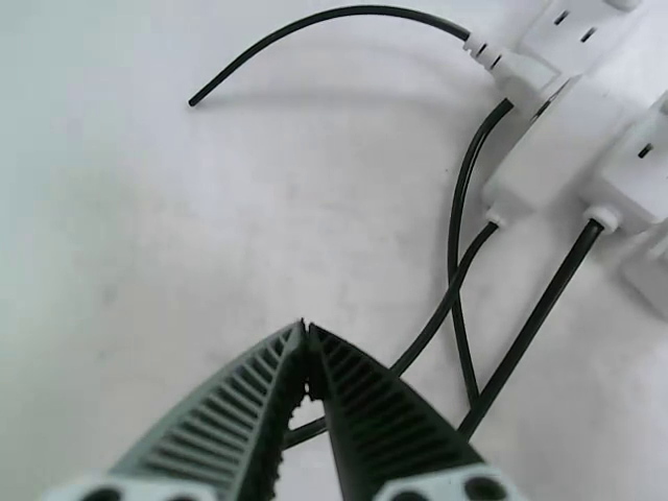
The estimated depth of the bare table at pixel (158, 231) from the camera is 6.9in.
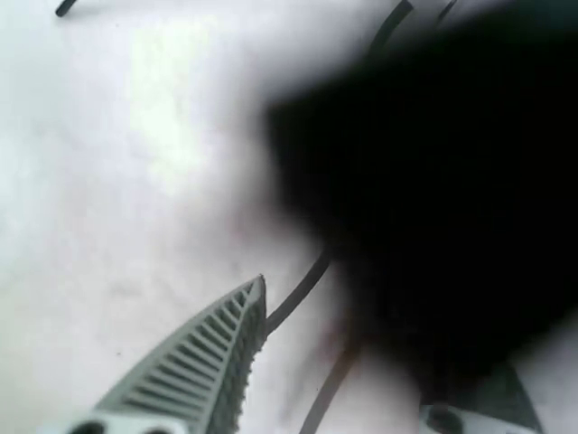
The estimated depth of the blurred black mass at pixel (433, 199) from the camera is 5.0in.
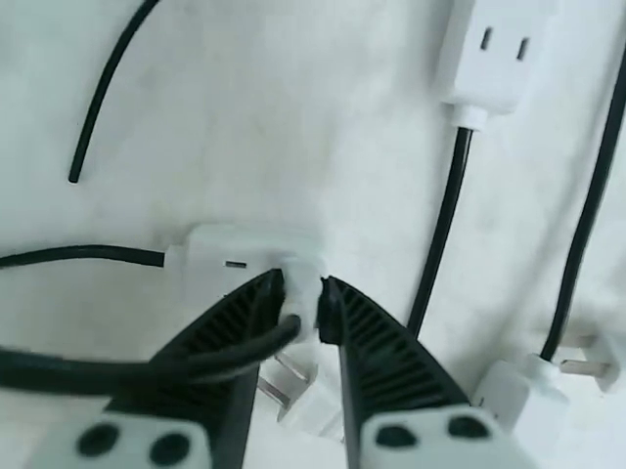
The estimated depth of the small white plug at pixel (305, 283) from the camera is 5.0in.
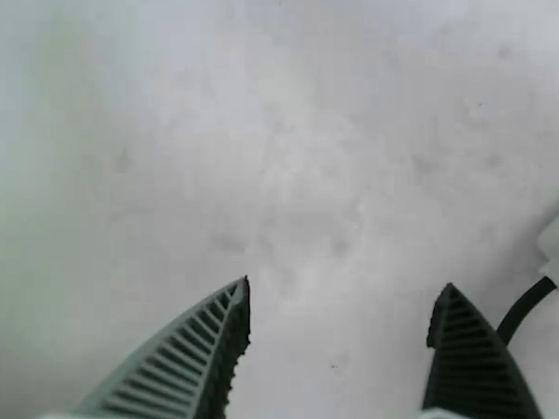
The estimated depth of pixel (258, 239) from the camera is 6.1in.
